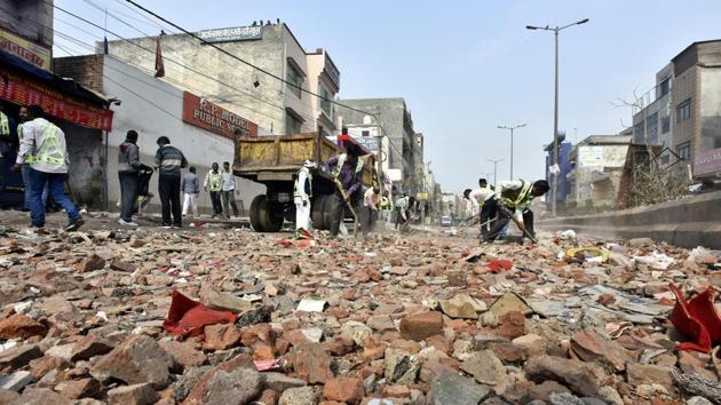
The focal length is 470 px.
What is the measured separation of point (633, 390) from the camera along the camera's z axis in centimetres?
158

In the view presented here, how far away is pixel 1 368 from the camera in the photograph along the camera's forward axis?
1669mm

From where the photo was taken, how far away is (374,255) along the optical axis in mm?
4910

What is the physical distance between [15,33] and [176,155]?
674cm

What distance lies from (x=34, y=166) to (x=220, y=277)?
3.64 meters

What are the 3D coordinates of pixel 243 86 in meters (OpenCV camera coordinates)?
(-5.86, -5.80, 23.59)

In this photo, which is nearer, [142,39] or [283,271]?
[283,271]

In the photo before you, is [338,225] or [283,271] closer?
[283,271]

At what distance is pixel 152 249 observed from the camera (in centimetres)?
470

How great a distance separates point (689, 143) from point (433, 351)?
3550cm

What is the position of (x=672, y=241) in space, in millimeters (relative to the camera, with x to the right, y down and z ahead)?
(4104, 520, 6215)

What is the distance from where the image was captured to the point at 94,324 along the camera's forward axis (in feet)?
7.27

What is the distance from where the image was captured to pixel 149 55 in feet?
80.7

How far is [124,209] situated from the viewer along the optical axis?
7516 millimetres

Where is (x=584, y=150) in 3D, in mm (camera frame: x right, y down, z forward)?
(19349, -4503, 40844)

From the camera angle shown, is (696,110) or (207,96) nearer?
(207,96)

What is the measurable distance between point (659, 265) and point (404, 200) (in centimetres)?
1285

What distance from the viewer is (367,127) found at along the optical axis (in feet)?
141

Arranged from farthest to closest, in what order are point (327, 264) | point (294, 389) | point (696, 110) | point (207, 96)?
1. point (696, 110)
2. point (207, 96)
3. point (327, 264)
4. point (294, 389)

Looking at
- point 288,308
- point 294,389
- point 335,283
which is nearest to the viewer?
point 294,389

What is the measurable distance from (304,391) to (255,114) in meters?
23.4

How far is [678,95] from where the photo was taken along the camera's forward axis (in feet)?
103

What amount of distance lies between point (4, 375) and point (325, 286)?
1888 millimetres
